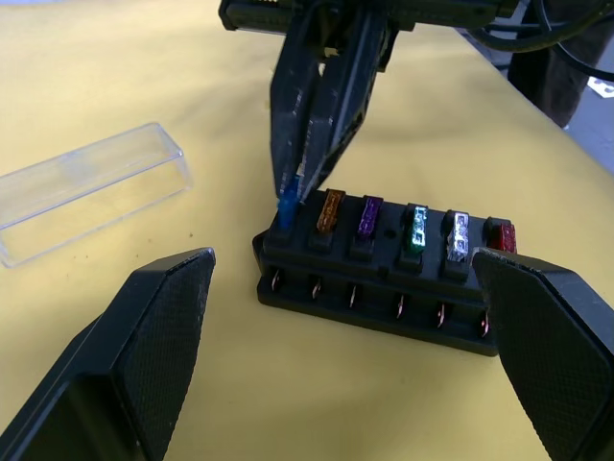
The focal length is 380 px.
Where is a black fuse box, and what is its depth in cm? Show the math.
Pixel: (374, 285)
Edge pixels: (367, 328), (395, 204)
Apparent size = √((395 - 367)² + (328 - 204)²) = 127 px
Actual size ≈ 5.0 cm
Distance from the camera = focal length × actual size / apparent size = 380 × 5.0 / 127 = 15.0 cm
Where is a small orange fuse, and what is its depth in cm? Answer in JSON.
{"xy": [327, 220], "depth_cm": 14.3}
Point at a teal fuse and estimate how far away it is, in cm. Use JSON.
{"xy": [416, 235], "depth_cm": 13.8}
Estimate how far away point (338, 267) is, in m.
0.140
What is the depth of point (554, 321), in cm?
6.9
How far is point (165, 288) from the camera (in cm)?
7.2
